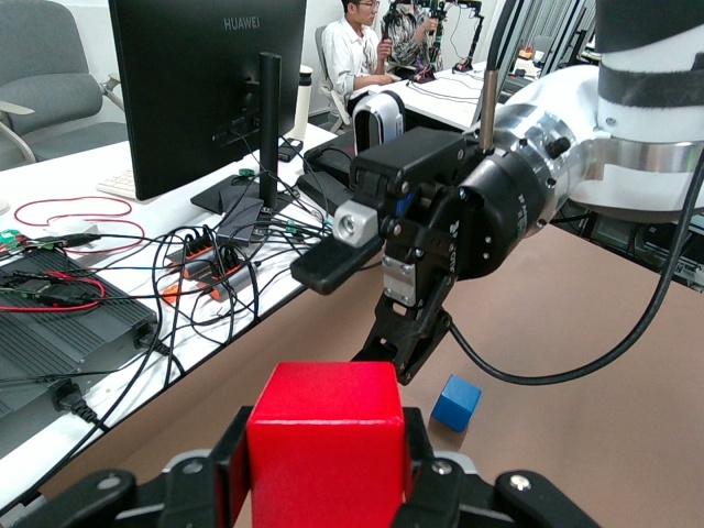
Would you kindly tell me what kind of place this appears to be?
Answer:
It appears to be an indoor robotics lab or office with white desks and electronic equipment.
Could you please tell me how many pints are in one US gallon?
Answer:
Eight pints
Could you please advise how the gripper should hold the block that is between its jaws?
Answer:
Firmly, by two opposite sides
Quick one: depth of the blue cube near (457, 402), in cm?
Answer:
59.7 cm
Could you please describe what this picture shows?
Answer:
A gripper holds a red block in front of another robot arm, with a blue block on a brown surface and a cable-covered desk with a monitor nearby.
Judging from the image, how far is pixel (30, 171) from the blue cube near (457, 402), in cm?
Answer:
100.9 cm
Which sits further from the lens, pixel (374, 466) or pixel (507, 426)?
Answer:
pixel (507, 426)
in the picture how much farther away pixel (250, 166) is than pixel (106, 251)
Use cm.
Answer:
36.8 cm
